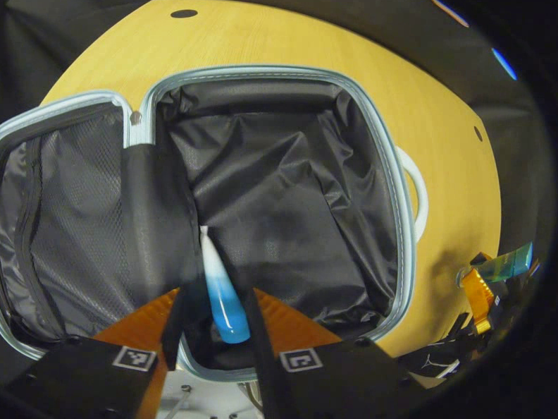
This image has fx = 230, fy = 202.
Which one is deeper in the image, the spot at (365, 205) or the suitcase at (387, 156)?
The spot at (365, 205).
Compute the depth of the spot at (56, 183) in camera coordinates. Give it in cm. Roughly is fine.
13 cm.
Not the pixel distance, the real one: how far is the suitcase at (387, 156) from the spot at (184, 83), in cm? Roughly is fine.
21 cm.
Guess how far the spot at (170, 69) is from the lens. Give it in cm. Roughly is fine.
23 cm.
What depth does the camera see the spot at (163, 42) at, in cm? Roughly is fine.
23 cm.
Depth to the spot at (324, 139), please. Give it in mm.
253 mm.
